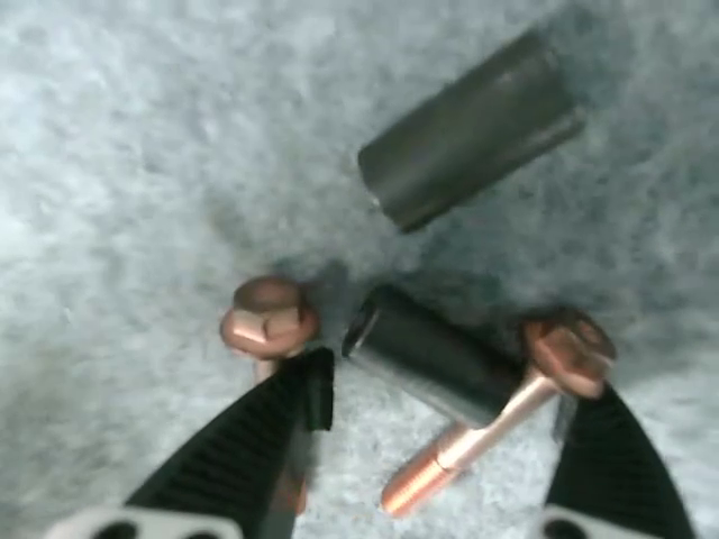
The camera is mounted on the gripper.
The distance from the camera to the copper bolt @ (517,409) is 112 mm.
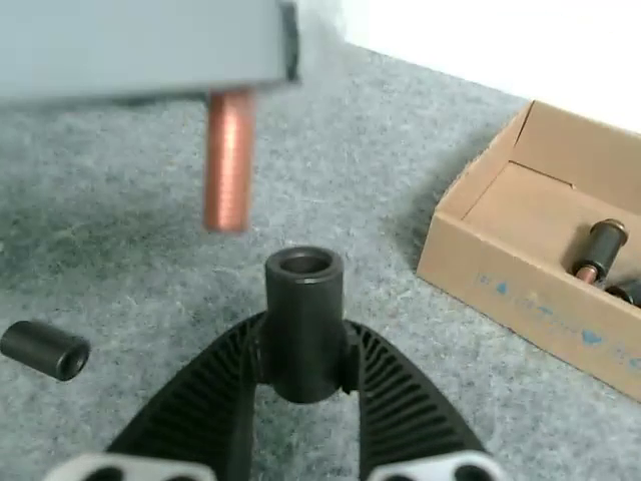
The distance from the camera to the spare sleeve @ (45,349) is 199 mm.
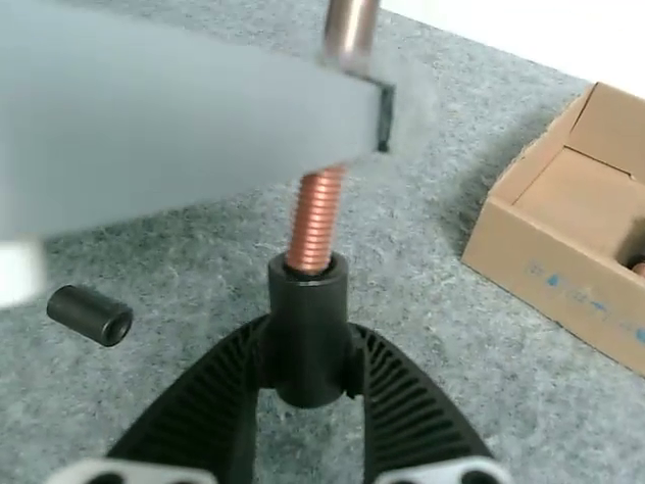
The distance from the camera to the point at (468,209) is 286 mm.
